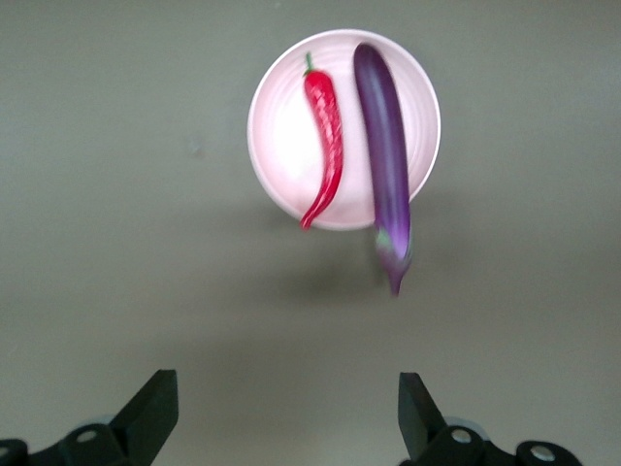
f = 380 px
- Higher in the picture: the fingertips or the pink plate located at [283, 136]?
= the pink plate located at [283, 136]
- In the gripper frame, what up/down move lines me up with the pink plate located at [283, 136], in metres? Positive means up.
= 0.149
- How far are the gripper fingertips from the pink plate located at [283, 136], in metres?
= 0.293
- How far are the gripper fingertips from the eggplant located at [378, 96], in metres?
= 0.290
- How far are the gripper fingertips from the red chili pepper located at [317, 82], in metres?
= 0.301
